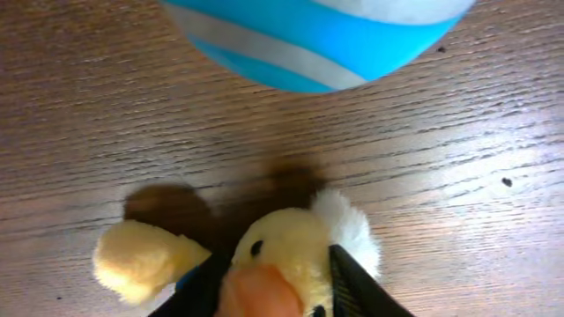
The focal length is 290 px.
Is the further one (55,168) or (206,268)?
(55,168)

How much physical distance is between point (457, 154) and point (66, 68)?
13.9 cm

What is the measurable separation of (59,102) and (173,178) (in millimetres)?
46

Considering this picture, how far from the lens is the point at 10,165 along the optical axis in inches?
4.31

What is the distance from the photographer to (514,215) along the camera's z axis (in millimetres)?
121

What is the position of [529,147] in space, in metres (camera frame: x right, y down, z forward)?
(0.091, -0.004, 0.105)

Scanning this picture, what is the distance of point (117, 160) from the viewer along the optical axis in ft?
0.356

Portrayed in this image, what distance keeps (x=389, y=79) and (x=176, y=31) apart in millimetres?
69

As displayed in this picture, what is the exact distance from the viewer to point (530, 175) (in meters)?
0.111

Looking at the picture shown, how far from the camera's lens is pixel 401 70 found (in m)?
0.092

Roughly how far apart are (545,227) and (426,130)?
3.07 inches

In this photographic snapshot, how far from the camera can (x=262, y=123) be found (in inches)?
3.98

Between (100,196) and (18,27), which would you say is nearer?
(18,27)

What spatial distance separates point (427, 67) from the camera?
0.091m

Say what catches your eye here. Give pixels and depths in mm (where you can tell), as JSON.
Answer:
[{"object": "blue-striped ball", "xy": [318, 35]}, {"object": "yellow plush duck", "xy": [291, 233], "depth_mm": 91}]

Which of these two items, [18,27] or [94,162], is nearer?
[18,27]

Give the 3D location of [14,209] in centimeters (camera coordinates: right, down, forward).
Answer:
(-11.3, 2.1, 11.9)

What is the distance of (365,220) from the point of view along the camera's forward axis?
121 mm
